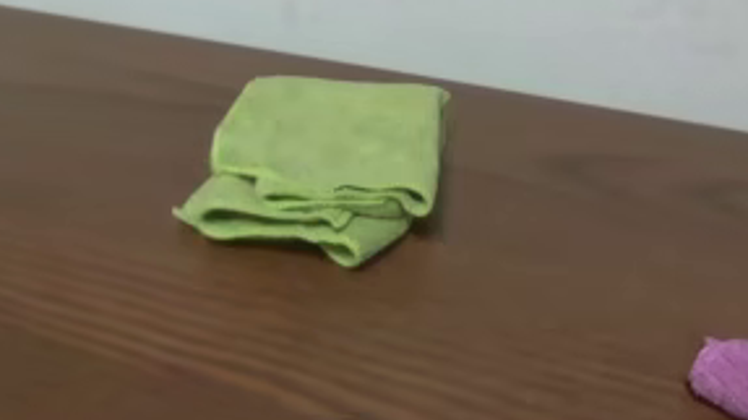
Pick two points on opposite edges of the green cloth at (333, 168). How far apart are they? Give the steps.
Real span ≈ 11.6 cm
Edge pixels: (213, 151), (435, 183)
Span in the image = √((435 - 213)² + (183 - 151)²) = 224 px
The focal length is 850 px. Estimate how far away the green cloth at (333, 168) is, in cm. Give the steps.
Distance from the camera = focal length × real span / span in the image = 850 × 11.6 / 224 = 44.0 cm
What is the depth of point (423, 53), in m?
0.65
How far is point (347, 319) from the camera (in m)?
0.39
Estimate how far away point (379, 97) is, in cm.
49.4
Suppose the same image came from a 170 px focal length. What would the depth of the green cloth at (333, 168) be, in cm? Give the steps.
Distance from the camera = focal length × real span / span in the image = 170 × 11.6 / 224 = 8.8 cm
